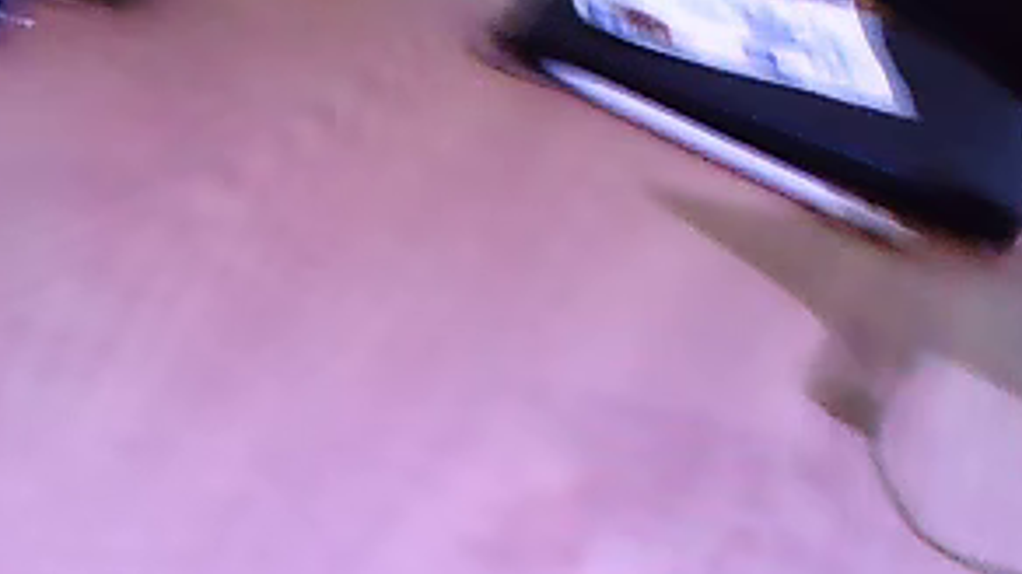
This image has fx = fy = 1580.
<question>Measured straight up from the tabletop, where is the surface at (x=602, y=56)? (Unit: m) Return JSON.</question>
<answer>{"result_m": 0.017}</answer>
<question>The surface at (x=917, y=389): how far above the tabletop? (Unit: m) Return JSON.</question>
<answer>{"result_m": 0.000}</answer>
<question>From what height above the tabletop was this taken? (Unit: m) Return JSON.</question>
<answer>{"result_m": 0.251}</answer>
